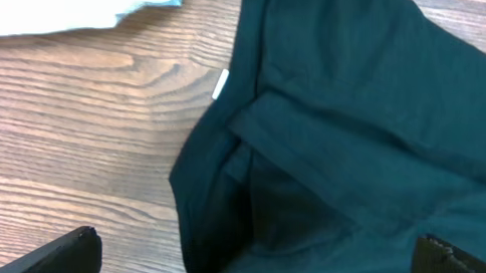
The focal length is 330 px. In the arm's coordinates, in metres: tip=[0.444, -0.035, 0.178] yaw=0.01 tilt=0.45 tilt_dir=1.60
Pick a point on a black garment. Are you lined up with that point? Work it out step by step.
Black garment: pixel (374, 140)
Spot straight below the gripper: (258, 169)
Gap right in the picture ≈ 0.097 m
Gap up in the picture ≈ 0.026 m
Picture right, in the arm's axes = (cos(yaw), sin(yaw)) = (cos(0.01), sin(0.01)) = (1.000, 0.010)
Picture up, in the arm's axes = (-sin(yaw), cos(yaw)) = (-0.010, 1.000)
Move = gap right * picture right + gap up * picture up = 0.097 * (1.000, 0.010) + 0.026 * (-0.010, 1.000) = (0.097, 0.027) m
Target = tip + move = (0.444, -0.035) + (0.097, 0.027) = (0.541, -0.008) m
Distance to move = sqrt(0.097^2 + 0.027^2) = 0.101 m
Lined up (within 0.02 m)? 0.101 >= 0.02, so no
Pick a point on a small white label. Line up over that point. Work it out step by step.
Small white label: pixel (224, 72)
Spot straight below the gripper: (258, 169)
Gap right in the picture ≈ -0.030 m
Gap up in the picture ≈ 0.082 m
Picture right, in the arm's axes = (cos(yaw), sin(yaw)) = (cos(0.01), sin(0.01)) = (1.000, 0.010)
Picture up, in the arm's axes = (-sin(yaw), cos(yaw)) = (-0.010, 1.000)
Move = gap right * picture right + gap up * picture up = -0.030 * (1.000, 0.010) + 0.082 * (-0.010, 1.000) = (-0.031, 0.082) m
Target = tip + move = (0.444, -0.035) + (-0.031, 0.082) = (0.413, 0.047) m
Distance to move = sqrt((-0.031)^2 + 0.082^2) = 0.088 m
Already lined up (within 0.02 m)? 0.088 >= 0.02, so no
